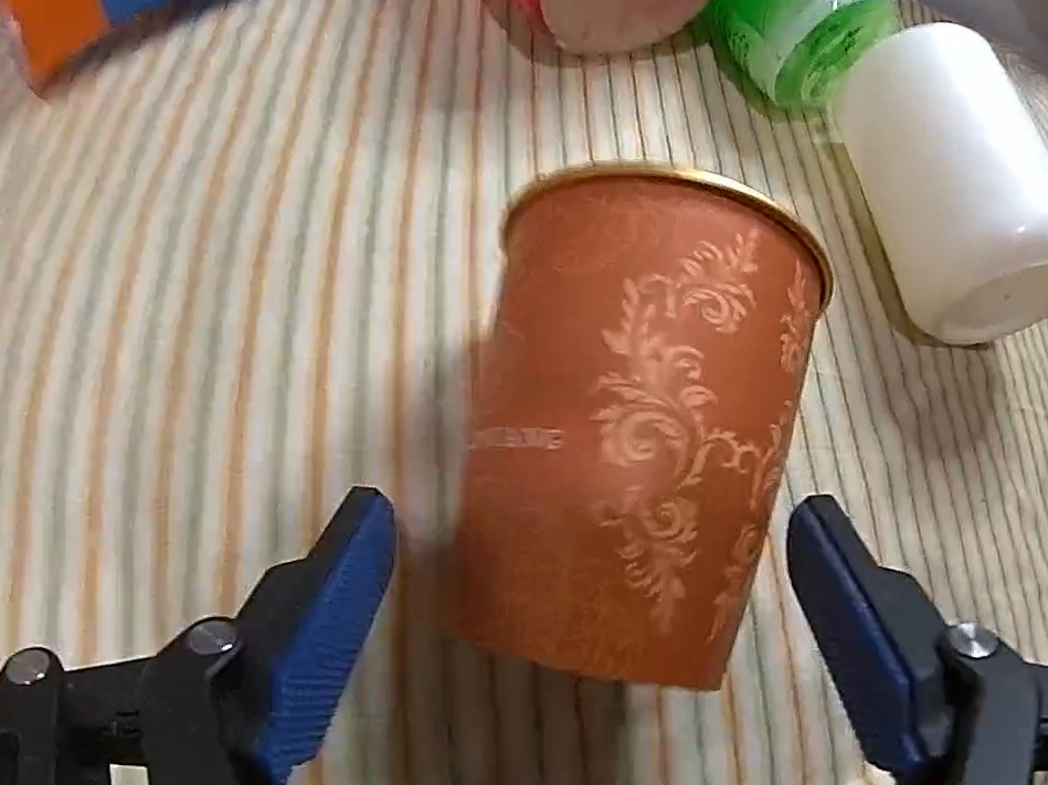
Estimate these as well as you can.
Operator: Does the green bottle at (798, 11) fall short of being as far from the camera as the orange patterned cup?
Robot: No
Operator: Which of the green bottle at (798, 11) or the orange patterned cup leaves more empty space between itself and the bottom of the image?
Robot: The green bottle
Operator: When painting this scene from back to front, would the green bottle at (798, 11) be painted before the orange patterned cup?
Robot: Yes
